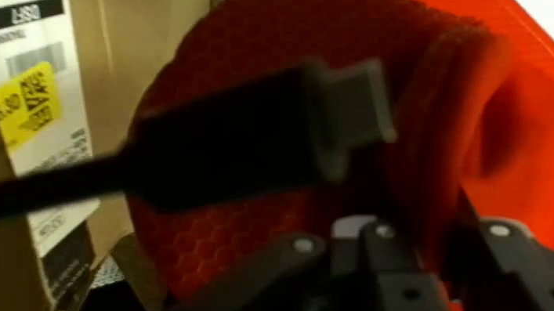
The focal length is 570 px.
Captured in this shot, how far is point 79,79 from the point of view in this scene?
26.5cm

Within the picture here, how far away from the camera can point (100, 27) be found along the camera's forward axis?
28.0 cm

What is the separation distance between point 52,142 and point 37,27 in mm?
48

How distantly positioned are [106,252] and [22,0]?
0.426 feet

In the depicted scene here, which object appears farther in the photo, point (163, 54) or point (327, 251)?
point (163, 54)

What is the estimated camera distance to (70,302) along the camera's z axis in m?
0.267

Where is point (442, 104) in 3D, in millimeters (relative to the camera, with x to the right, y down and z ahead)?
(42, -13, 144)

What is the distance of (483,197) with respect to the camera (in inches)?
6.22

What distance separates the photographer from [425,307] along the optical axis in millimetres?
94

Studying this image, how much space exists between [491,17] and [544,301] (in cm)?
30.7

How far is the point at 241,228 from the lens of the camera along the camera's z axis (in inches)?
6.82

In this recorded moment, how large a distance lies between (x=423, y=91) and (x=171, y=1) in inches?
10.17

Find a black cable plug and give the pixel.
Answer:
(243,138)

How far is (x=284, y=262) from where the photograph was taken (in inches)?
4.52

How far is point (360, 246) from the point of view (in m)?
0.128

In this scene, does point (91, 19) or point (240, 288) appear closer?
point (240, 288)

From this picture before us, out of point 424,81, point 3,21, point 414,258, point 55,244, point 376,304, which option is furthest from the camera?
point 55,244

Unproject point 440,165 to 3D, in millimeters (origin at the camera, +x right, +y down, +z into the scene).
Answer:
(40, 3, 139)
